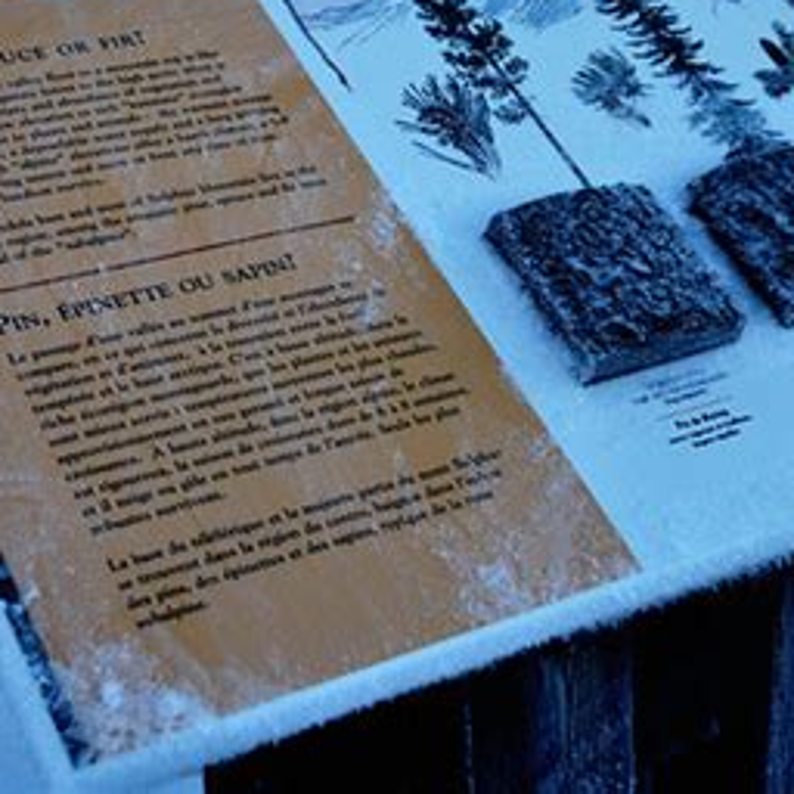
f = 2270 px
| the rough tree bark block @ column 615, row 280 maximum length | 0.15 meters. |
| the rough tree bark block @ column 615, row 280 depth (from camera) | 1.32 meters. |
